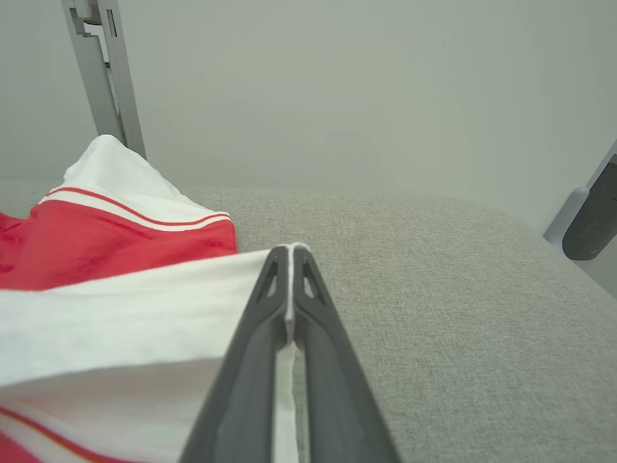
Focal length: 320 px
Give me the depth of the dark bin at [613, 199]. A rough figure will do. Write numbers in words.
Eighty-one centimetres

Tell me how far into the scene the surface at [487, 240] sits, measured from the camera. A rough figure will do. Write numbers in words.
Thirty centimetres

Estimate the camera's range to the surface at [333, 65]. A rough figure will do. Write numbers in words.
Fifty-two centimetres

What depth does the camera see the surface at [569, 164] at? A rough figure will do. Write numbers in words.
Seventy-two centimetres

the surface at [18, 256] further than 9 centimetres from cam
Yes

Is the surface at [31, 147] in front of the surface at [71, 17], as seen from the camera?
No

Say the depth of the surface at [436, 22]. A rough figure will do. Write numbers in words.
Fifty-one centimetres

